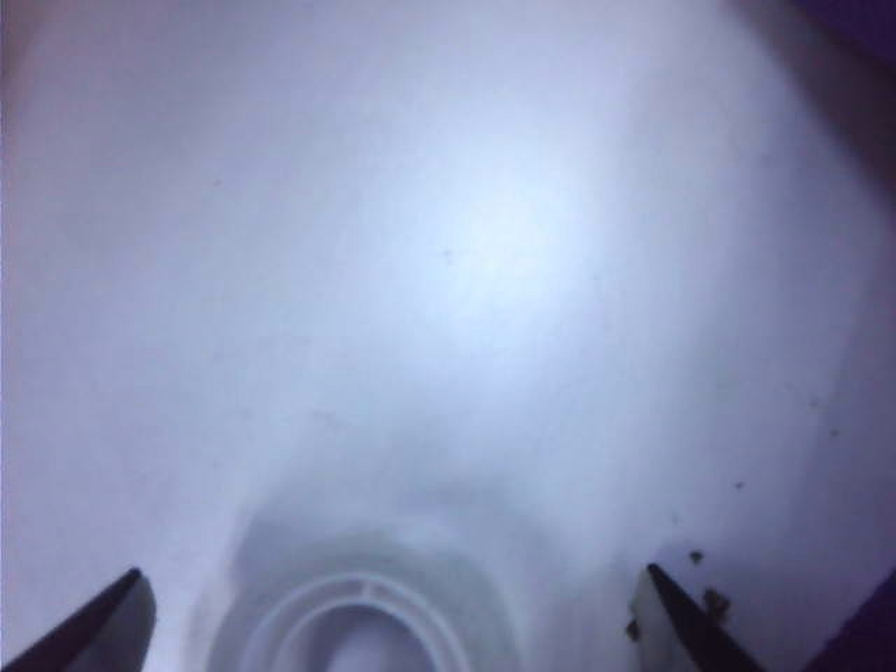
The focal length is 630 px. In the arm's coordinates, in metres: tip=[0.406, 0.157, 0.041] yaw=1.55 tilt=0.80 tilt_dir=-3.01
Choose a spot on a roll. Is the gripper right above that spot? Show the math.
Roll: pixel (367, 616)
Where the gripper would land: (412, 572)
Gap right in the image ~ -0.007 m
Gap up in the image ~ -0.007 m
Image right, in the arm's axes = (cos(yaw), sin(yaw)) = (cos(1.55), sin(1.55)) = (0.021, 1.000)
Image up, in the arm's axes = (-sin(yaw), cos(yaw)) = (-1.000, 0.021)
Move = gap right * image right + gap up * image up = -0.007 * (0.021, 1.000) + (-0.007) * (-1.000, 0.021) = (0.007, -0.007) m
Target = tip + move = (0.406, 0.157) + (0.007, -0.007) = (0.413, 0.150) m
Length of the move = sqrt(0.007**2 + (-0.007)**2) = 0.010 m
Lined up (within 0.02 m)? 0.010 < 0.02, so yes
